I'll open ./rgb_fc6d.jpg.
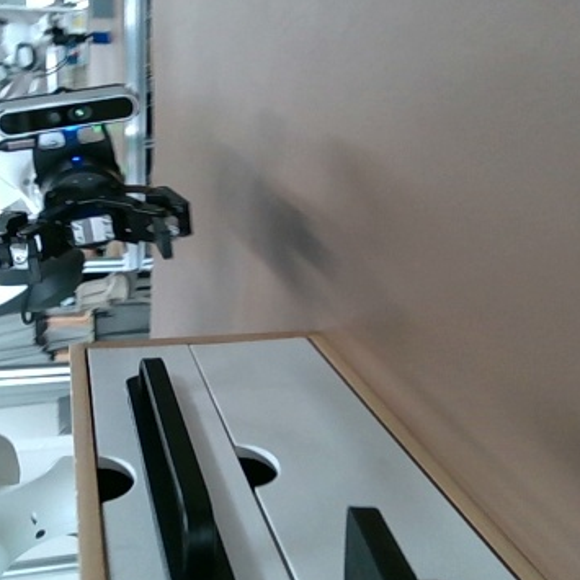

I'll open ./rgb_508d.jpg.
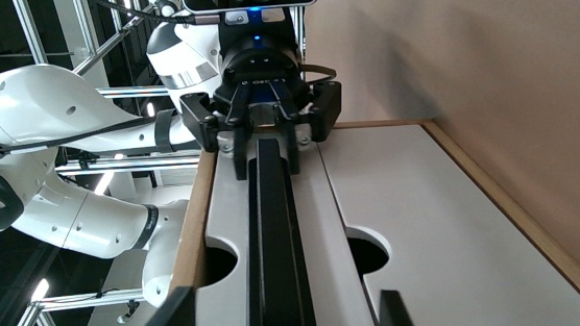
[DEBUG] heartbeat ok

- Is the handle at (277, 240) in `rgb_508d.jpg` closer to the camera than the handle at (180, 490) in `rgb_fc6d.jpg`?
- yes
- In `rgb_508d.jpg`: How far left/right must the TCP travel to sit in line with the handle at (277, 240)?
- left by 0.6 centimetres
